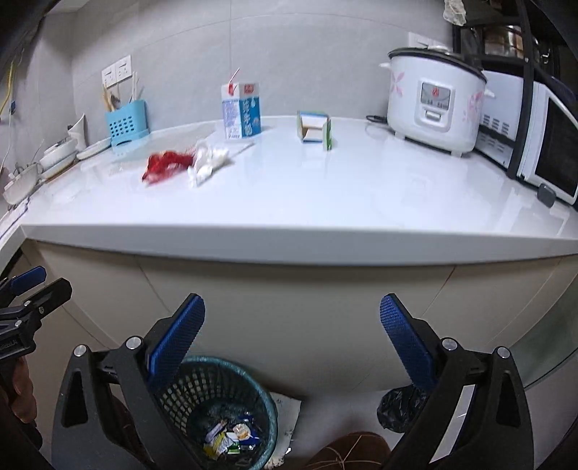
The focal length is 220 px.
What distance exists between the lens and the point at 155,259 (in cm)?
22.2

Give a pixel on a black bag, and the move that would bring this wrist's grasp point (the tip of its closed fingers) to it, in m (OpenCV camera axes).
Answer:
(401, 407), offset (0.404, 0.614, 0.453)

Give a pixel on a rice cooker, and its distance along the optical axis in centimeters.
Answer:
(434, 105), 30.7 centimeters

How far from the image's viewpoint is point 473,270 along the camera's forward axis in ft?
0.678

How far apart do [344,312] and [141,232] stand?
0.243 m

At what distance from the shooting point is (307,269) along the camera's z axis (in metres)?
0.212

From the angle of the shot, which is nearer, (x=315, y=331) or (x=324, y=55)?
(x=315, y=331)

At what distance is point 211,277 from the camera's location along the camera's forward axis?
231 millimetres

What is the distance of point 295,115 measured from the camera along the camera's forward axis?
1.951 ft

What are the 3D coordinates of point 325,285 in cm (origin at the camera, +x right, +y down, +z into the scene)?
(3.2, 5.1, 22.5)

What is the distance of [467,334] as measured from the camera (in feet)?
1.063

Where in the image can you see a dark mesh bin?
[220,412]

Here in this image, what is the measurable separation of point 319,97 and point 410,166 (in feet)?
1.380

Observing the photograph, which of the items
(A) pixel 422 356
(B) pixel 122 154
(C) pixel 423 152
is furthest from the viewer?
(B) pixel 122 154

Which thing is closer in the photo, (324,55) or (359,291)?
(359,291)

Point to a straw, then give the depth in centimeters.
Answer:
(233,76), 51.0 centimeters

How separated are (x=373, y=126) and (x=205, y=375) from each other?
73.3cm

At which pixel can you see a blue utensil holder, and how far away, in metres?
(126, 123), 0.513 metres

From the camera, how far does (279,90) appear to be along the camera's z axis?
55.0 centimetres

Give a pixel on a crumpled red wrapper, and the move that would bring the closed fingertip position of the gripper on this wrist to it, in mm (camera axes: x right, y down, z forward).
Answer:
(164, 165), offset (-170, -128, 115)

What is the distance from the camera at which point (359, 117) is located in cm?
58.5

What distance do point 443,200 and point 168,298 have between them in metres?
0.375

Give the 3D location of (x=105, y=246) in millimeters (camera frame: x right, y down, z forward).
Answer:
(-223, 13, 192)
